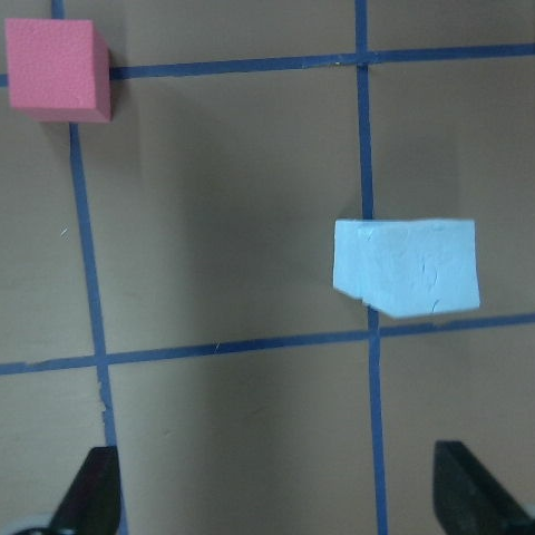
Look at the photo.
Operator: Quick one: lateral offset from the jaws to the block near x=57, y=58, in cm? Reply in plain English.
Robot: Just about 13.5 centimetres left.
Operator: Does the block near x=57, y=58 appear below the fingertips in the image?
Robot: No.
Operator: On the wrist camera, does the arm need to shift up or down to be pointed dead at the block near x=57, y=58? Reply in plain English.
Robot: Shift up, then it points at the block near x=57, y=58.
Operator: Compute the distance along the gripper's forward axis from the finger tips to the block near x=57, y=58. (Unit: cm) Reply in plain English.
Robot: About 21.7 centimetres.
